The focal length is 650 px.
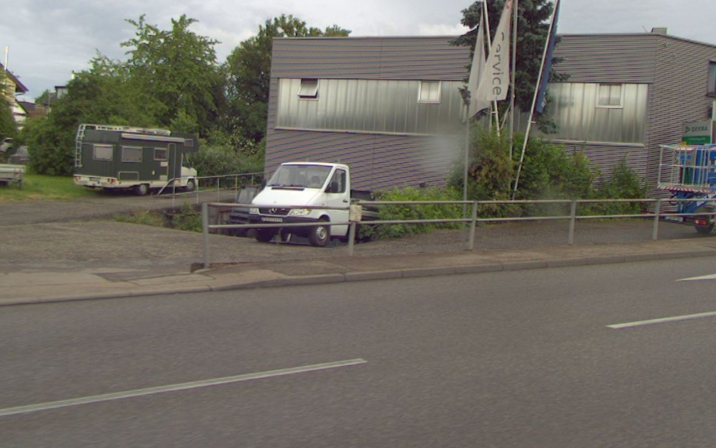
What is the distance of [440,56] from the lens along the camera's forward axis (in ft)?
95.9

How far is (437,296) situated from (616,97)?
73.2ft

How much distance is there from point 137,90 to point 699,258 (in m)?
42.3

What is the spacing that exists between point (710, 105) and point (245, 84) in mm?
34343

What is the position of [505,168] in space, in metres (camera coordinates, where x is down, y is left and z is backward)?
(-1.71, -4.64, -21.00)

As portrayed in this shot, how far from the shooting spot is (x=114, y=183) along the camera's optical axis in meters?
27.2

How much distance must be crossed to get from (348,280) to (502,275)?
2.38 metres

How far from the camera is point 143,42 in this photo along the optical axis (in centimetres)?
5005

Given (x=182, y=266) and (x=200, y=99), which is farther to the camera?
(x=200, y=99)

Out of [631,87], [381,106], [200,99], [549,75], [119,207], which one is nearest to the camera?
[119,207]

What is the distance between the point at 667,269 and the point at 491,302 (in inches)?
183

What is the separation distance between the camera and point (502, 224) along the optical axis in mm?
18940

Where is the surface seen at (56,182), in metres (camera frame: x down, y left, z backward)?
(-1.79, 13.65, -28.23)

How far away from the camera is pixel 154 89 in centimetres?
4786

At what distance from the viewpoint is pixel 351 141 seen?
30.7 metres

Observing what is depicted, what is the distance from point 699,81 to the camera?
28057mm

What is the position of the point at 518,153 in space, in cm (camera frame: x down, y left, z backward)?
(-222, -520, -2160)

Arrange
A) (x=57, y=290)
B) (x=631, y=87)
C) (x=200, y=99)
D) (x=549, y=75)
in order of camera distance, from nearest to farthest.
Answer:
1. (x=57, y=290)
2. (x=549, y=75)
3. (x=631, y=87)
4. (x=200, y=99)

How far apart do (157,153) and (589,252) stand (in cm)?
2214

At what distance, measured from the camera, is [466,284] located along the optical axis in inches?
344

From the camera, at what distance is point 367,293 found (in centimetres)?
779

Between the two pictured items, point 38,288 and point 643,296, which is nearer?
point 38,288
